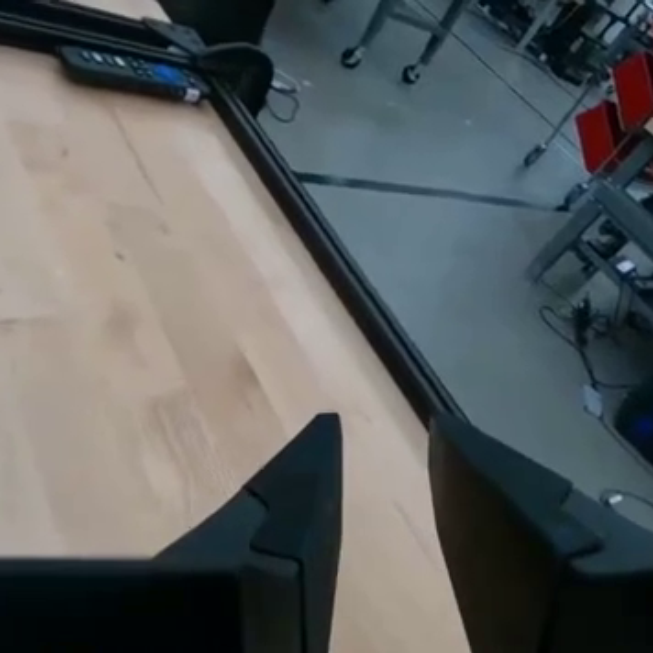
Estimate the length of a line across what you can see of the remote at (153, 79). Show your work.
Real size ~ 13.3 cm
Opposite edges: (60, 61), (204, 89)
Size in pixels = sqrt((204 - 60)**2 + (89 - 61)**2) = 147 px
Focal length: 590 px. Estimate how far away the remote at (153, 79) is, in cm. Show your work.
Depth = focal length * real size / size in pixels = 590 * 13.3 / 147 = 53.4 cm
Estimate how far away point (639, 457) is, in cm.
219.5
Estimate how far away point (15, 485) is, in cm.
26.9
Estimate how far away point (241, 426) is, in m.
0.352
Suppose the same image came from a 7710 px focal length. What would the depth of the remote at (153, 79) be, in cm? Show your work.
Depth = focal length * real size / size in pixels = 7710 * 13.3 / 147 = 697.6 cm
